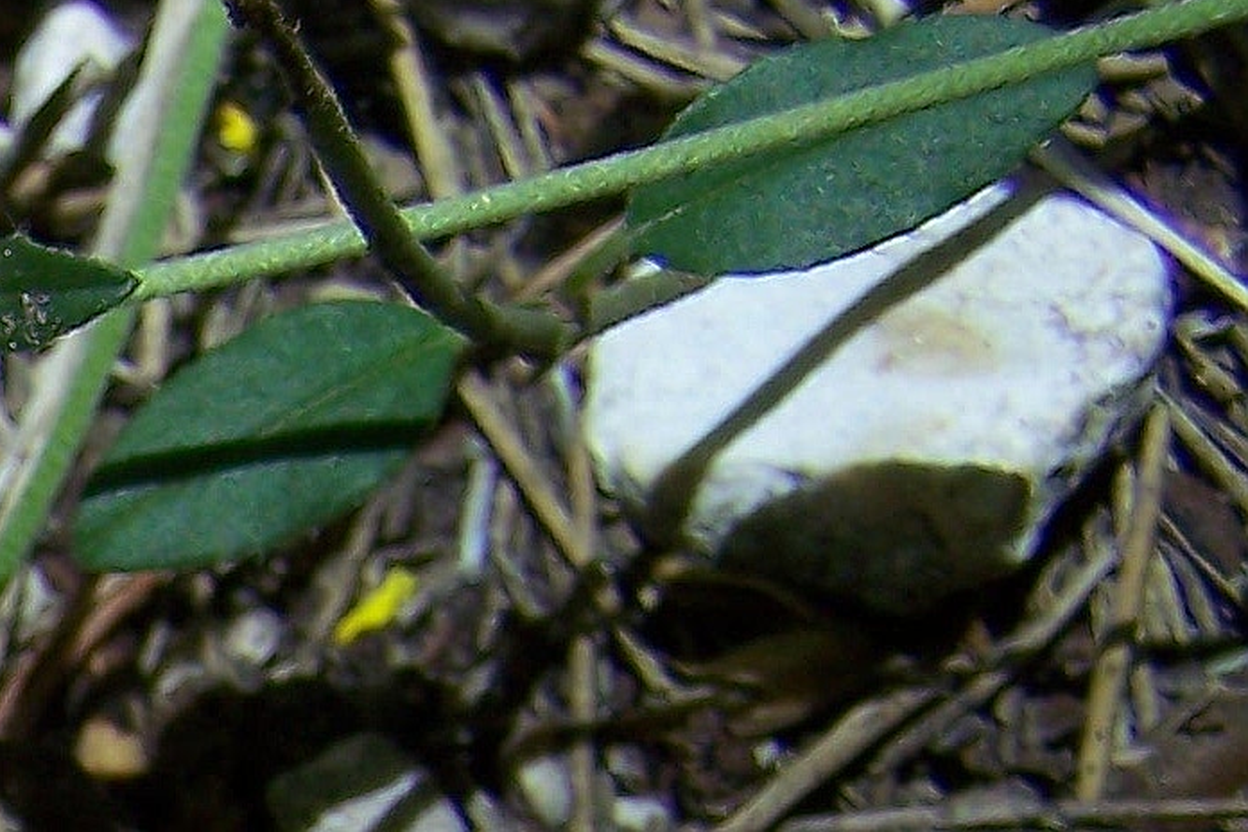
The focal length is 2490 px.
<question>What depth would a depth sensor at the camera report for the plant stem at pixel (379, 203)? Report lengths in metres. No need to be exact. Format: JSON</question>
<answer>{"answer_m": 0.09}</answer>
<question>What's the distance from my viewpoint to the white rock at pixel (893, 404)? Report lengths in metres. No need to be exact. Format: JSON</question>
<answer>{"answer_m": 0.13}</answer>
<question>closer to camera: the green leaf at pixel (858, 160) or point (11, 171)? Format: JSON</question>
<answer>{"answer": "green leaf at pixel (858, 160)"}</answer>
<question>What is the Euclidean distance between the green leaf at pixel (858, 160) and the white rock at pixel (893, 404)? Report lengths in metres. No need to be exact. Format: JSON</question>
<answer>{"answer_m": 0.03}</answer>
<question>How far apart, point to point, are point (11, 171) and the plant stem at pixel (379, 203)? Report lengths in metres. No need to be exact. Format: JSON</question>
<answer>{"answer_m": 0.06}</answer>
<question>Compute the depth of point (1205, 149) in camera coordinates. Report lengths in metres. No need to be exact. Format: JSON</question>
<answer>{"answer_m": 0.13}</answer>
